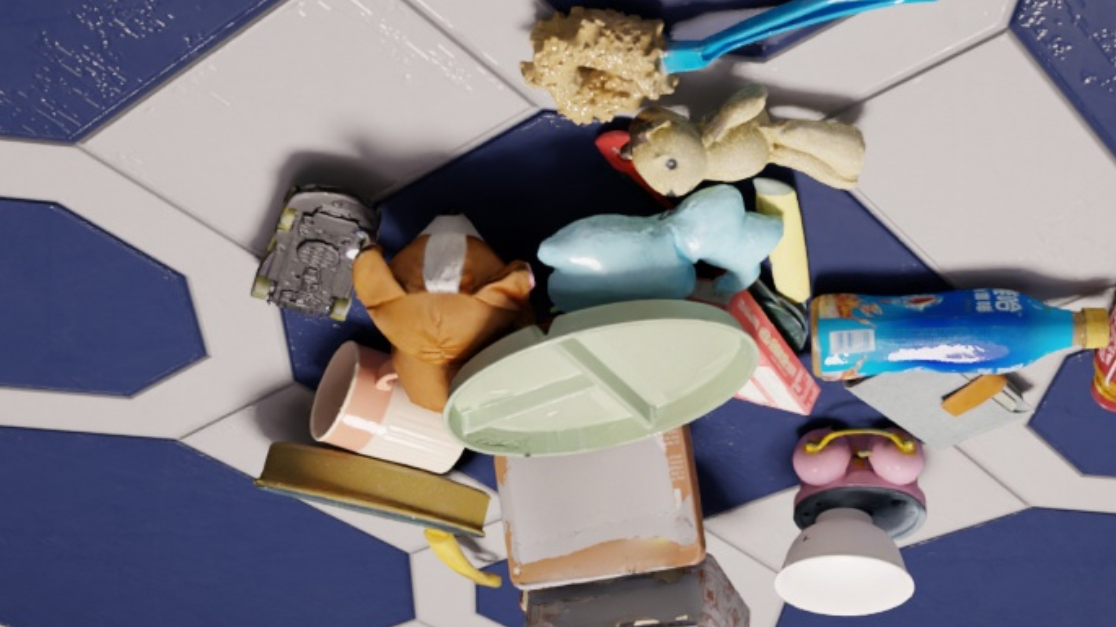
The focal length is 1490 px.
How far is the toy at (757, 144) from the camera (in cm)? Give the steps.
Opposite edges: (623, 151), (864, 141)
True size: about 15.4 cm
Size in pixels = sqrt((864 - 623)^2 + (151 - 141)^2) = 241 px
Distance = focal length * true size / size in pixels = 1490 * 15.4 / 241 = 95.2 cm
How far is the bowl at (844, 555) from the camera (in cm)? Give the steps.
Opposite edges: (774, 581), (913, 581)
True size: about 12.0 cm
Size in pixels = 913 - 774 = 139 px
Distance = focal length * true size / size in pixels = 1490 * 12.0 / 139 = 128.6 cm
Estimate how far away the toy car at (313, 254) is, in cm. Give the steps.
Opposite edges: (340, 191), (295, 311)
True size: about 9.1 cm
Size in pixels = sqrt((340 - 295)^2 + (311 - 191)^2) = 128 px
Distance = focal length * true size / size in pixels = 1490 * 9.1 / 128 = 105.9 cm
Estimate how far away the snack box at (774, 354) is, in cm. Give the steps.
Opposite edges: (701, 280), (798, 415)
True size: about 12.7 cm
Size in pixels = sqrt((798 - 701)^2 + (415 - 280)^2) = 166 px
Distance = focal length * true size / size in pixels = 1490 * 12.7 / 166 = 114.0 cm
